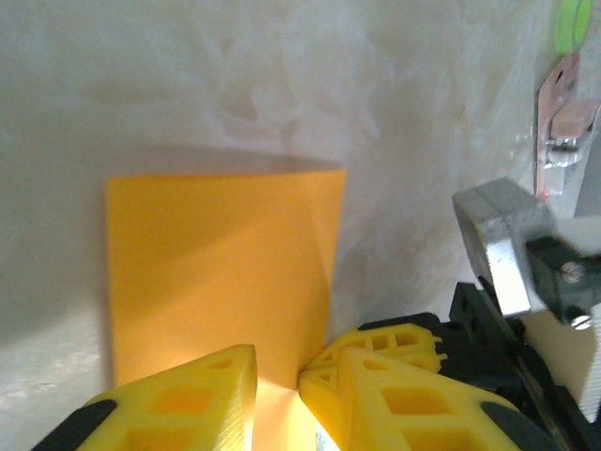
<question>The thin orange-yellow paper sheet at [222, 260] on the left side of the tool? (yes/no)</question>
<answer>yes</answer>
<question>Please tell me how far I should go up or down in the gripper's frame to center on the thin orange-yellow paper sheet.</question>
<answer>up 0.6 cm</answer>
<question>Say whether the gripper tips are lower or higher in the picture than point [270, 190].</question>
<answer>lower</answer>
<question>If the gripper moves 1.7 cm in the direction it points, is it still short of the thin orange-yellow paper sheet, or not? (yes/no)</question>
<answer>yes</answer>
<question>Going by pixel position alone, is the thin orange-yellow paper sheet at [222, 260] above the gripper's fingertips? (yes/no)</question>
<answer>yes</answer>
